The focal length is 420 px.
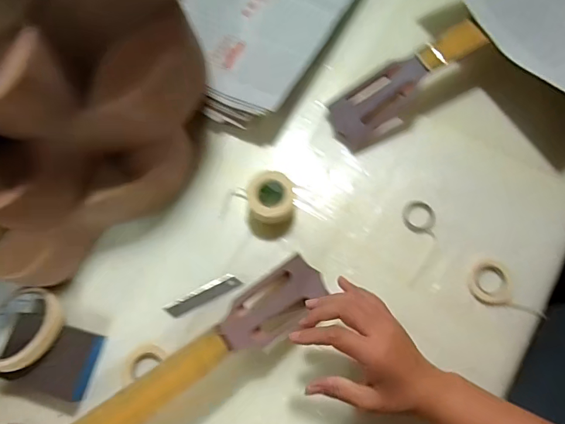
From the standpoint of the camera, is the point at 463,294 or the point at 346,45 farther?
the point at 346,45

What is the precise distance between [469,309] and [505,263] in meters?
0.071

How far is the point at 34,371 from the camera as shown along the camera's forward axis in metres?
0.450

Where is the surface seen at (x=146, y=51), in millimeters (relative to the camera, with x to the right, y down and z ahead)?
(-126, -150, 396)

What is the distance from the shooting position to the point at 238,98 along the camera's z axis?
51.7 centimetres

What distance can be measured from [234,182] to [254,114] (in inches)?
3.41

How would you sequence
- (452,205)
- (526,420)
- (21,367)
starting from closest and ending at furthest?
(526,420), (21,367), (452,205)

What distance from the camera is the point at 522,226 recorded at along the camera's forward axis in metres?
0.502

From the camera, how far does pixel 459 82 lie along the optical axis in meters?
0.525

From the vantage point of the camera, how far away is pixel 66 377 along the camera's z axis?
0.450 metres

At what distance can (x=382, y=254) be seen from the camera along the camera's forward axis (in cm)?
49.4

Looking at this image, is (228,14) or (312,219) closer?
(312,219)

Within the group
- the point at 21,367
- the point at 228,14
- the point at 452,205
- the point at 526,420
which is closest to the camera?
the point at 526,420

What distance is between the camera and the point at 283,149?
0.548m

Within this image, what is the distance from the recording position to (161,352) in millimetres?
471

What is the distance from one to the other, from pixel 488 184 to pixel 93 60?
455 mm

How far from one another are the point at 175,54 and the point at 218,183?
0.537ft

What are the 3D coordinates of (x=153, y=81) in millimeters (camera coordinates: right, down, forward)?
(-124, -126, 412)

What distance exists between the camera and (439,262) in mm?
487

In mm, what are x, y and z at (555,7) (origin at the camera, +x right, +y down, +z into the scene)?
(329, -246, 505)

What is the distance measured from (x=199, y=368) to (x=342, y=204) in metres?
0.245

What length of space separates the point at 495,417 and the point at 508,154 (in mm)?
319

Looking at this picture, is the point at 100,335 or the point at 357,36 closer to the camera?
the point at 100,335
